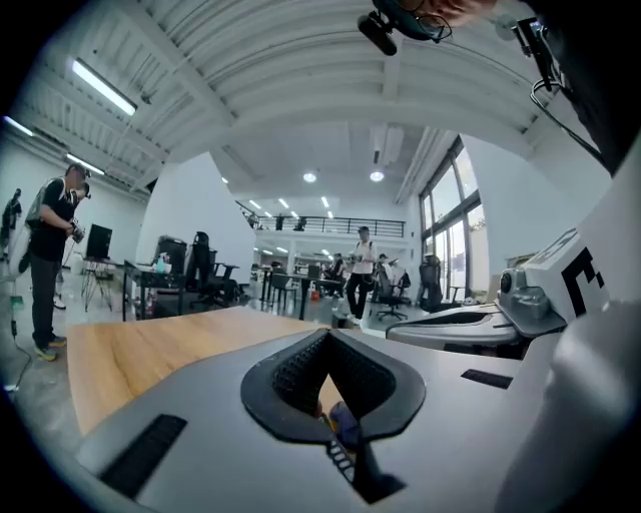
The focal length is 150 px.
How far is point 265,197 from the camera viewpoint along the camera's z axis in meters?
7.06

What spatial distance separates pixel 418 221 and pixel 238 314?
6455mm

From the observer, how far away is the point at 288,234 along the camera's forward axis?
21.705 ft

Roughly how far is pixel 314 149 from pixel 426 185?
14.698ft

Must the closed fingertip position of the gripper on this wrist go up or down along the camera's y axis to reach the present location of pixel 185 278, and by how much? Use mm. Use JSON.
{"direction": "down", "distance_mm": 420}

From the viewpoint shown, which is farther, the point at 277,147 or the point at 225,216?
the point at 277,147

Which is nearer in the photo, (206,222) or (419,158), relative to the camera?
(206,222)

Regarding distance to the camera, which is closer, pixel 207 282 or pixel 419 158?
pixel 207 282

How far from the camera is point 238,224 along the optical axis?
4658 millimetres

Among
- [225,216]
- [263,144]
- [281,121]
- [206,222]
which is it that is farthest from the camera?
[263,144]

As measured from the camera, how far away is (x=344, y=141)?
449.3cm

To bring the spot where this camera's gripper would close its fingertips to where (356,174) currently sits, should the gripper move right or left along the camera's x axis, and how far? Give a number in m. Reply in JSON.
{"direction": "right", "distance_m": 1.350}

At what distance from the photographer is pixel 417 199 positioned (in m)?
5.52

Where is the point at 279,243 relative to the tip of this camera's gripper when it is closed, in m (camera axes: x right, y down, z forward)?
(-2.098, -0.562, 6.839)

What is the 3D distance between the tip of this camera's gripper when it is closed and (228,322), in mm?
829

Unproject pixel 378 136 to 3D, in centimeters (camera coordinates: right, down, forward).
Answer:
(173.6, -381.8, 400.2)

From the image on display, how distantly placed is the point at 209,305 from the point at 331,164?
19.958 ft

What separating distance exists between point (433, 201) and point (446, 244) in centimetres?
186.4

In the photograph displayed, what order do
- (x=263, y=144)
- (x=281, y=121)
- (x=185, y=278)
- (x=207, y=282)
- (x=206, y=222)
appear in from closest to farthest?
1. (x=281, y=121)
2. (x=207, y=282)
3. (x=185, y=278)
4. (x=206, y=222)
5. (x=263, y=144)

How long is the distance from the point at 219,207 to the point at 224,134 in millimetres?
2679

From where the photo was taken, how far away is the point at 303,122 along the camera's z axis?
1.37m

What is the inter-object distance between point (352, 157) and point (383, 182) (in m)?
1.90

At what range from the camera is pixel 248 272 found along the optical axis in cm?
538.6

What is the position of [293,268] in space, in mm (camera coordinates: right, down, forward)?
(-1359, 598, 6678)

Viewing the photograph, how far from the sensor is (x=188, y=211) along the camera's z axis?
2.54m

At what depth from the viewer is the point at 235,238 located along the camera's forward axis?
4495 mm

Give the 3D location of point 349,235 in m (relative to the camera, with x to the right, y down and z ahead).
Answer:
(1.069, -0.811, 6.430)
